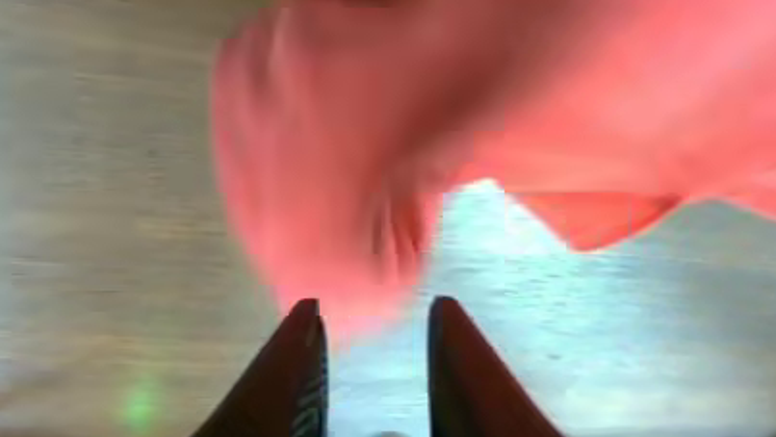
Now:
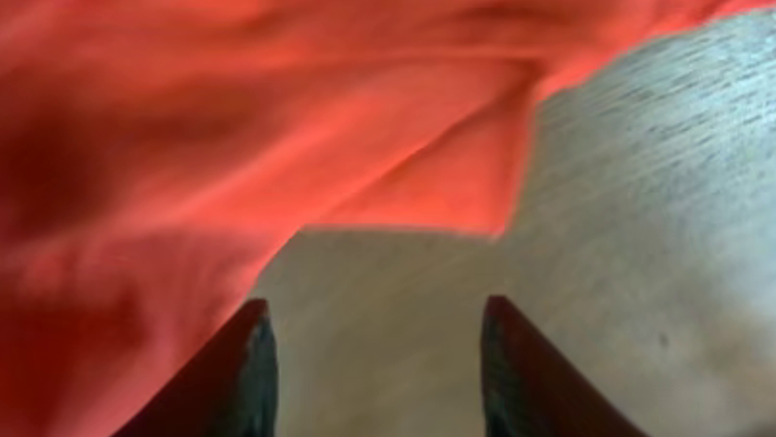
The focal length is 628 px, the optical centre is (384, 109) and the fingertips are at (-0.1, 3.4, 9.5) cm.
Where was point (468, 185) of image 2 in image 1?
[597, 222]
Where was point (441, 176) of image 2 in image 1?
[592, 209]
